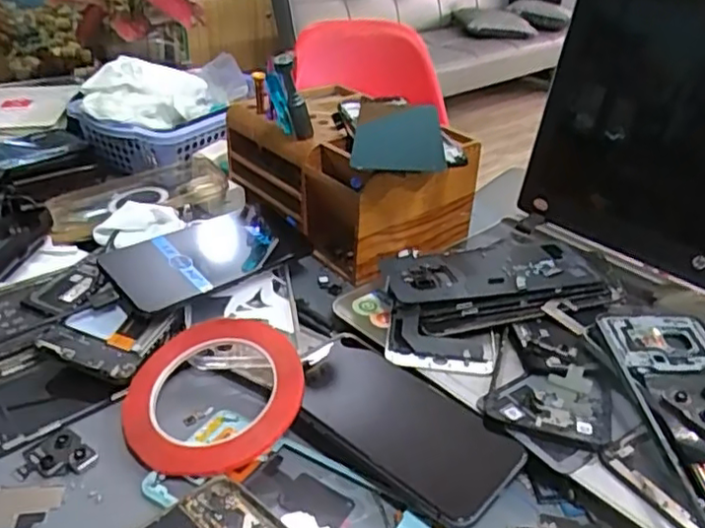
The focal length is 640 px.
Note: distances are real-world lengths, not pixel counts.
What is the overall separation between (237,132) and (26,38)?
68.2 centimetres

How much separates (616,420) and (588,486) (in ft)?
0.169

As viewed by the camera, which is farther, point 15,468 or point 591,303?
point 591,303

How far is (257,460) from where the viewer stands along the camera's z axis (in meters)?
0.376

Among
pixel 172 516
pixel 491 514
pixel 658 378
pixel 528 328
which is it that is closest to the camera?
pixel 172 516

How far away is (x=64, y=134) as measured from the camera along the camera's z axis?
2.485ft

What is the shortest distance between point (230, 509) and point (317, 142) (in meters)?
0.314

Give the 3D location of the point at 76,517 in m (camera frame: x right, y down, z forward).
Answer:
(-0.151, 0.139, 0.353)

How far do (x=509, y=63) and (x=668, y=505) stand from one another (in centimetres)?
269.6

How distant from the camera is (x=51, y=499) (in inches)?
14.06

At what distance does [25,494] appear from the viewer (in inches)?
14.17

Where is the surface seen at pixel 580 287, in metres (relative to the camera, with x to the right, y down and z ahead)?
(0.168, 0.017, 0.475)

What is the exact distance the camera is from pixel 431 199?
0.546 meters

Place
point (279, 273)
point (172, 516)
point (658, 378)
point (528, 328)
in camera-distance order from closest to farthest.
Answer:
1. point (172, 516)
2. point (658, 378)
3. point (528, 328)
4. point (279, 273)

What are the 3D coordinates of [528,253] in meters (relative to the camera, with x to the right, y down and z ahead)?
(0.139, -0.008, 0.511)

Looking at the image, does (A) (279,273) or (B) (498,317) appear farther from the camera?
(A) (279,273)

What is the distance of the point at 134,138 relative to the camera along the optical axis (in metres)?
0.662

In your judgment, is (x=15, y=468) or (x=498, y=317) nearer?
(x=15, y=468)

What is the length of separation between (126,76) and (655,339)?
0.564 meters

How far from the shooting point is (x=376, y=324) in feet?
1.539

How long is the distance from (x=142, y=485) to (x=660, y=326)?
0.339 meters

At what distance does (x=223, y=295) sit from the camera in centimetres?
49.3

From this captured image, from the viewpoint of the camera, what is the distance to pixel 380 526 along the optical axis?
1.143 feet
